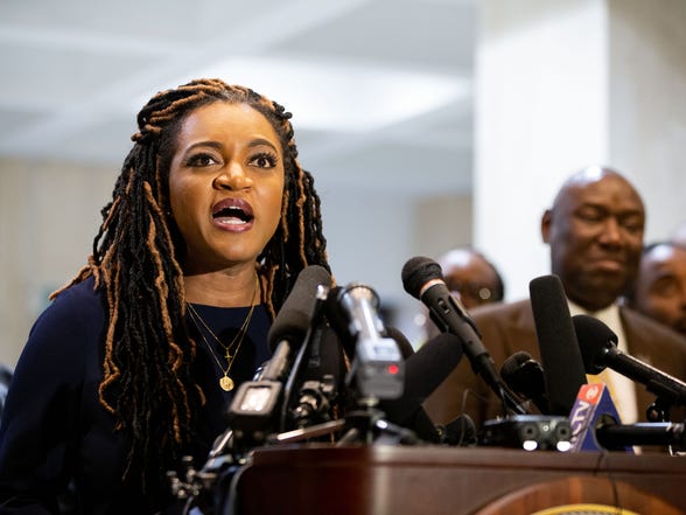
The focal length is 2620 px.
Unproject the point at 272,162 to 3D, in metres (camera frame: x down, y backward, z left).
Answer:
(-0.19, -5.34, 0.14)

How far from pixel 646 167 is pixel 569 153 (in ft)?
1.27

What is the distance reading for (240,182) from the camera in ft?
16.9

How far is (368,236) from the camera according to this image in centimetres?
3173

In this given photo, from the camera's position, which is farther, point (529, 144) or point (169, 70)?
point (169, 70)

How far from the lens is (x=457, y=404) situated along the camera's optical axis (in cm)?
712

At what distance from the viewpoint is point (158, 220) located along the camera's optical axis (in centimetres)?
542

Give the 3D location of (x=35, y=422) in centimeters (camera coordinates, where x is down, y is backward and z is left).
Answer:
(31, -499, 59)

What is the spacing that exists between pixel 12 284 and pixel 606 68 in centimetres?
1660

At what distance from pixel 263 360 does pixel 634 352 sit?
309 cm

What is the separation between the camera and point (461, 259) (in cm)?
1157

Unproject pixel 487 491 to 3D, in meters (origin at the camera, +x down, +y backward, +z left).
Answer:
(0.31, -3.52, -0.19)

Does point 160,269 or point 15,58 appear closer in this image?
point 160,269

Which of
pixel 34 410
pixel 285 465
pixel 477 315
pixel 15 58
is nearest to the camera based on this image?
pixel 285 465

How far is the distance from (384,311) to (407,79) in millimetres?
12166

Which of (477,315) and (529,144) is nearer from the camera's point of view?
(477,315)

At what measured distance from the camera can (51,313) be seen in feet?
17.0

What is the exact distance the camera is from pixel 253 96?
18.1 ft

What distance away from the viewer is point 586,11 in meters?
12.0

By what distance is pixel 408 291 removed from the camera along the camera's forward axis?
454 cm

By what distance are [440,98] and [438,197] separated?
9.73 metres

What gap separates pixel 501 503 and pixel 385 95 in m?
18.9

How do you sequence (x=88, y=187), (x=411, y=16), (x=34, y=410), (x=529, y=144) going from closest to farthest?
1. (x=34, y=410)
2. (x=529, y=144)
3. (x=411, y=16)
4. (x=88, y=187)
